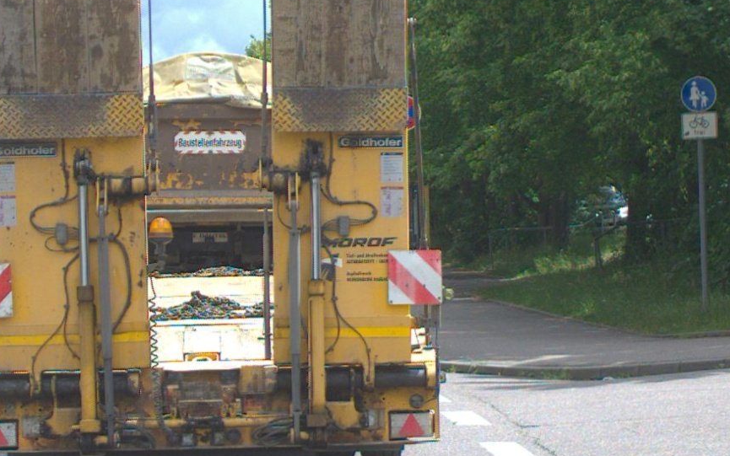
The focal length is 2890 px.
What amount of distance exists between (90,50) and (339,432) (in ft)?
7.61

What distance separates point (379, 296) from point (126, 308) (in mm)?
1310

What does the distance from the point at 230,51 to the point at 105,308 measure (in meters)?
11.8

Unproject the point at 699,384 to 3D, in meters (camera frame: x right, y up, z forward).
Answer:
(2.82, -1.31, 24.57)

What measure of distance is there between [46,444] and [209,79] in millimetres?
11336

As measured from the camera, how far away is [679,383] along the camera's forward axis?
24.7m

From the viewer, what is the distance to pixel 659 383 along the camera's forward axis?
80.5 feet

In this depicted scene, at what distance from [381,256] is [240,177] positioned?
11119 mm

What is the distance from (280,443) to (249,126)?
1118 cm

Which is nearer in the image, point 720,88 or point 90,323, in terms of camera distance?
point 90,323

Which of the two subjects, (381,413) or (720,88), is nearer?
(381,413)

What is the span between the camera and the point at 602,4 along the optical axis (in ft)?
115

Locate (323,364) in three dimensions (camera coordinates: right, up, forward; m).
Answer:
(-0.21, -0.70, 14.87)

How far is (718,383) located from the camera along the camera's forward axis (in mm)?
23942

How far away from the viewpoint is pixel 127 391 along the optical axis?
14.7 metres

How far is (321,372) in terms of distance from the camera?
14.9 m

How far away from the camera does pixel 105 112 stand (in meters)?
14.7

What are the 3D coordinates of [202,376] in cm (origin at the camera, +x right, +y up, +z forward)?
(-84, -77, 1505)

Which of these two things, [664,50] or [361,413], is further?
[664,50]

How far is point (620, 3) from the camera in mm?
35012

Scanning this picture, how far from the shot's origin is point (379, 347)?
15.0 meters
